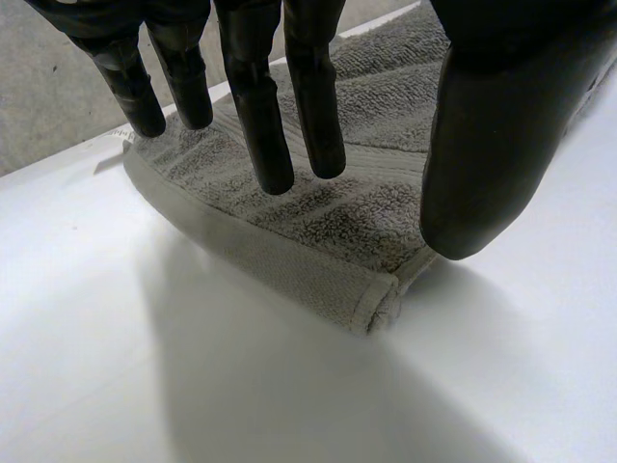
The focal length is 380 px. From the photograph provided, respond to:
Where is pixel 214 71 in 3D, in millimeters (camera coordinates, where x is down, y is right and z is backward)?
(-269, -156, -621)

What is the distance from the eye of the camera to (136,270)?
0.18m

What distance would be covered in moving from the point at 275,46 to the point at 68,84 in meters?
0.32

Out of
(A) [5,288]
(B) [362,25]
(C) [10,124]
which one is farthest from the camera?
(B) [362,25]

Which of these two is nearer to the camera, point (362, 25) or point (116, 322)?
point (116, 322)

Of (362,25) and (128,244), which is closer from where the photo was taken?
(128,244)

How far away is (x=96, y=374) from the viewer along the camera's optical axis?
0.440ft

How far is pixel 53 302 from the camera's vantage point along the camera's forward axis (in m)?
0.18

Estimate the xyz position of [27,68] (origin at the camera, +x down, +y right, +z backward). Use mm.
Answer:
(-222, -378, -502)

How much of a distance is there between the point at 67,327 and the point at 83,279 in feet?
0.12

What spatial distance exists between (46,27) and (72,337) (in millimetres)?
531

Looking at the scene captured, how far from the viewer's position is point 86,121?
0.56m

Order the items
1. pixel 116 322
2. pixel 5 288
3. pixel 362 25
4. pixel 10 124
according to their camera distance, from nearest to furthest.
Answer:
pixel 116 322, pixel 5 288, pixel 10 124, pixel 362 25

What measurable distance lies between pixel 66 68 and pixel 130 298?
51.2 cm

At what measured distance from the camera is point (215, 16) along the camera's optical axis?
591 mm

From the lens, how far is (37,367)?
0.14m

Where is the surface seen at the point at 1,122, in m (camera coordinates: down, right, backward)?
(-0.152, -0.418, -0.509)

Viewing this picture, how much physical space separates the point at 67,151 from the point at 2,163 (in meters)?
0.08

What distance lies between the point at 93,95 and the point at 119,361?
0.54 meters

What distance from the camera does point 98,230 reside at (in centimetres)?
23.7

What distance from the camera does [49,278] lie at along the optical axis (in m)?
0.20

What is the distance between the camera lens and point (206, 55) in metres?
0.61
